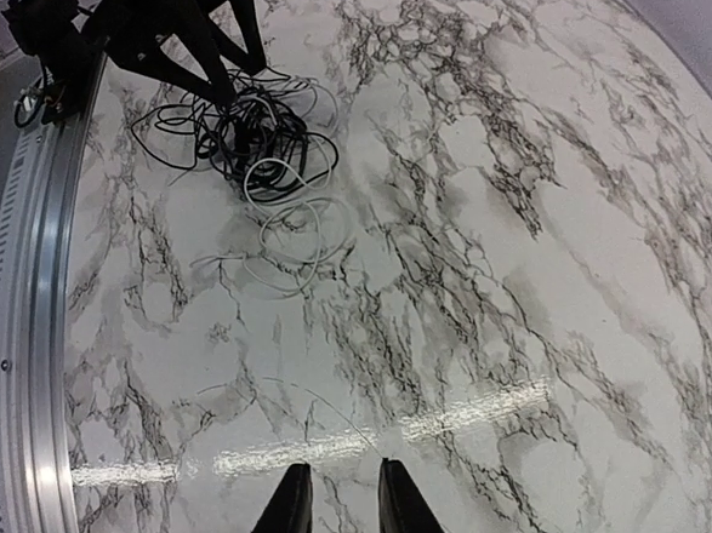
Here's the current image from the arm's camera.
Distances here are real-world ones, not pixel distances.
distance between the spot at (655, 281) and the spot at (588, 434):
13 centimeters
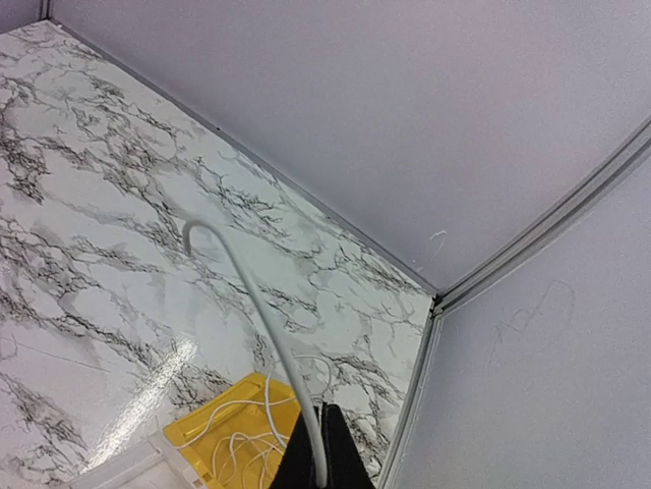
distance between the spot at (555, 381) and the spot at (338, 220):
42 centimeters
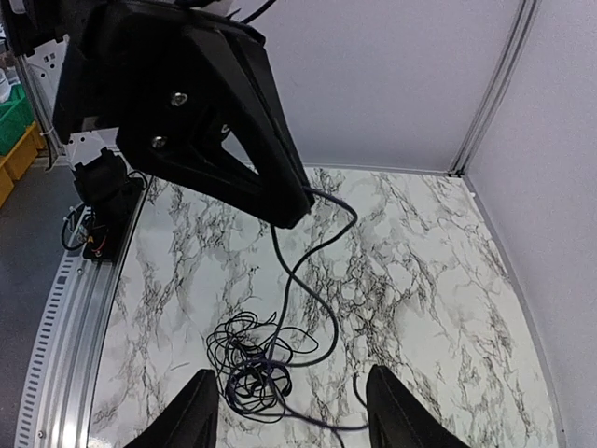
distance between the spot at (298, 63) and the spot at (312, 263):
37 centimeters
